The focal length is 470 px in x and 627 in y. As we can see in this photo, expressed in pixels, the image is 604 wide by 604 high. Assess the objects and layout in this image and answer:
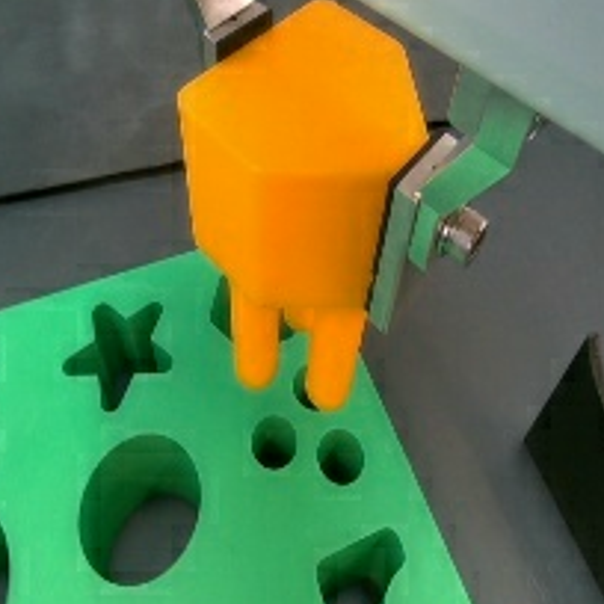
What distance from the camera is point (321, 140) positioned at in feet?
0.388

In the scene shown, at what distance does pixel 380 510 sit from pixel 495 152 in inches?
5.71

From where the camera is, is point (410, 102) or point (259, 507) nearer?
point (410, 102)

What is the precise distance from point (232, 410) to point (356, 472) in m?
0.066

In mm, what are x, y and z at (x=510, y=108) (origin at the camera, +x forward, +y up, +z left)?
(89, 27, -39)

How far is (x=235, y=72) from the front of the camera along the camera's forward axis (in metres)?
0.130

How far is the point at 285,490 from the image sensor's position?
0.685 feet

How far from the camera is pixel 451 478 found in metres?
0.271

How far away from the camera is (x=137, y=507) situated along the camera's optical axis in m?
0.246

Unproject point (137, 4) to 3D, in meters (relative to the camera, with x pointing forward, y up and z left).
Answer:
(0.381, 0.186, 0.137)

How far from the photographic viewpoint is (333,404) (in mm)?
187

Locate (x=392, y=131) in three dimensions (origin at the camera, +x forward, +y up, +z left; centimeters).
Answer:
(12.2, 3.3, -2.3)

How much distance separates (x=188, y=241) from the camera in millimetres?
361

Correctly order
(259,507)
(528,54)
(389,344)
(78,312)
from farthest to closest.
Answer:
1. (389,344)
2. (78,312)
3. (259,507)
4. (528,54)

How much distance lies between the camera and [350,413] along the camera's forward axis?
23.1cm

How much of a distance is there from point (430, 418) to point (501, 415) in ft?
0.149

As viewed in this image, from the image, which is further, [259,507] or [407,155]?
[259,507]

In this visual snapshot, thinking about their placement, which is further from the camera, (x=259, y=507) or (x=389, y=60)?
(x=259, y=507)

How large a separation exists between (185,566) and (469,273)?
263 millimetres

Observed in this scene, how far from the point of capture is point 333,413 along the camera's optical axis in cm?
23.1

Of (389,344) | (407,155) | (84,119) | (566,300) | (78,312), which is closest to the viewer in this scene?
(407,155)

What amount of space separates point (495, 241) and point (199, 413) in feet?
0.878

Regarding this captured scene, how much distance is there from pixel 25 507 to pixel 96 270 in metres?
0.170
